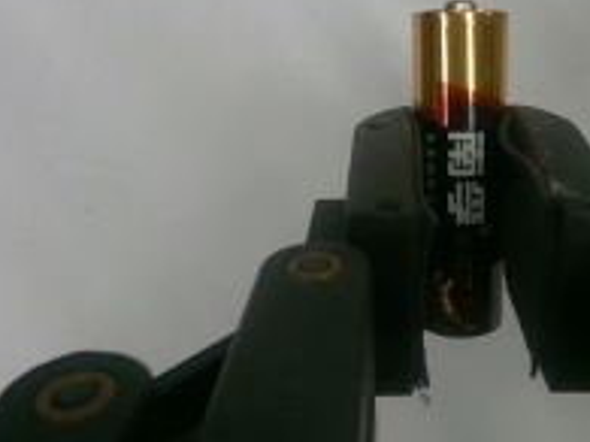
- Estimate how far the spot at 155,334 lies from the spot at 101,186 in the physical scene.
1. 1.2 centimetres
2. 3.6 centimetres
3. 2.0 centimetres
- 2
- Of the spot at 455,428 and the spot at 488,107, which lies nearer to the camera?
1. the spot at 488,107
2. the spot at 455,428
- 1
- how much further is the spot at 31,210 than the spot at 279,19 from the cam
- 2.2 centimetres
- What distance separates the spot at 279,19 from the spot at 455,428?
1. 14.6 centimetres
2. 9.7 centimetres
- 2
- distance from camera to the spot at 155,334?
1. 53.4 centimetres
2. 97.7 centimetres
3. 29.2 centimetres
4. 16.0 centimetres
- 4
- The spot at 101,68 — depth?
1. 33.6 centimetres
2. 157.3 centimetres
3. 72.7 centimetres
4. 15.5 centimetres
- 4
